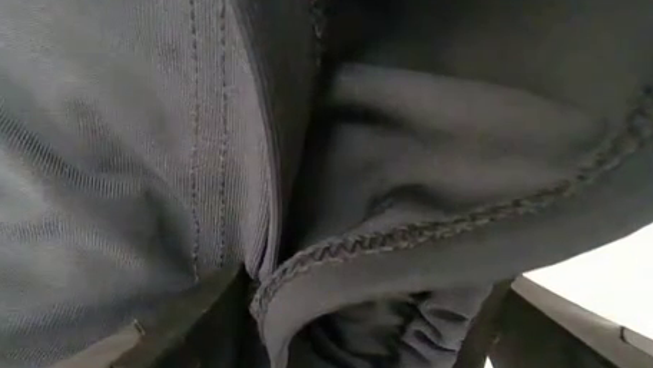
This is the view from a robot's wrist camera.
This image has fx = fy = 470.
- distance the surface at (443, 225) and the surface at (305, 22)
I need it in m. Round it.
- approx. 0.04 m
- Which of the surface at (443, 225) and the surface at (63, 110) is at the front, depth-wise?
- the surface at (443, 225)
- depth from camera for the surface at (403, 258)
I need it in m. Round it.
- approx. 0.08 m
